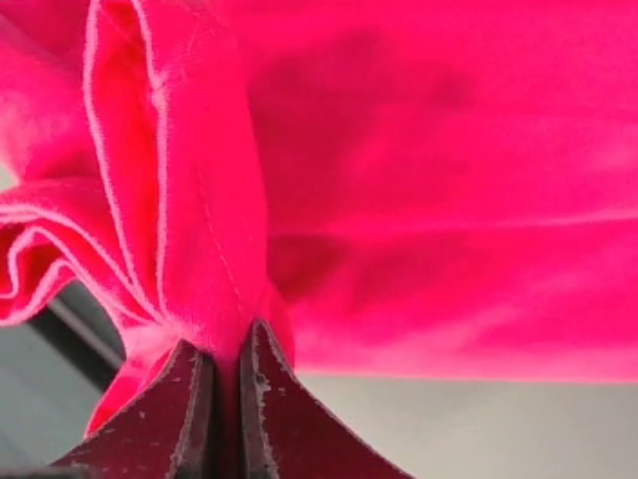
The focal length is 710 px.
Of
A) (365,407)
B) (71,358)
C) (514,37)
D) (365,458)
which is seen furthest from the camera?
(71,358)

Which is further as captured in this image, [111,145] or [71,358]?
[71,358]

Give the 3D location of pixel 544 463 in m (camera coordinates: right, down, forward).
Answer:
(0.073, 0.073, 0.238)

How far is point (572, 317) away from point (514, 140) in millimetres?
50

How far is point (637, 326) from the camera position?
0.191 meters

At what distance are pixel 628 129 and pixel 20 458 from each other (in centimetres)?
29.0

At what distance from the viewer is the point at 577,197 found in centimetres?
18.7

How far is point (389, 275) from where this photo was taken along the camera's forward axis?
0.670ft

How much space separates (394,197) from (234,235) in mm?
72

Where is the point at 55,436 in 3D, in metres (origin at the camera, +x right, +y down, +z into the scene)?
(-0.119, 0.089, 0.308)

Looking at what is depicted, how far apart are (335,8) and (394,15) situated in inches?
0.63

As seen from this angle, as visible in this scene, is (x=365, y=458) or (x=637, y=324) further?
(x=637, y=324)

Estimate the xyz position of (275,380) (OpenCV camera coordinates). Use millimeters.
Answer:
(-7, 21, 107)

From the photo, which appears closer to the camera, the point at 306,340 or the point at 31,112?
the point at 31,112

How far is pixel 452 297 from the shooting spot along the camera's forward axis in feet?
0.656

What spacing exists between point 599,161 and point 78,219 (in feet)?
0.414

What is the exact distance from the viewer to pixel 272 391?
10.2cm

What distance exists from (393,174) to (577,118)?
4.8 centimetres

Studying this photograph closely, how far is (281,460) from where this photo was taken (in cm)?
7.9

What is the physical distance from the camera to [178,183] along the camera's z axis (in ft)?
0.423

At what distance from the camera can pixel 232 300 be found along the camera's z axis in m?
0.132

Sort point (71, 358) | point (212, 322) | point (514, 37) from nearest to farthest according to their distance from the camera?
point (212, 322), point (514, 37), point (71, 358)

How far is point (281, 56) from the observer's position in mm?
195
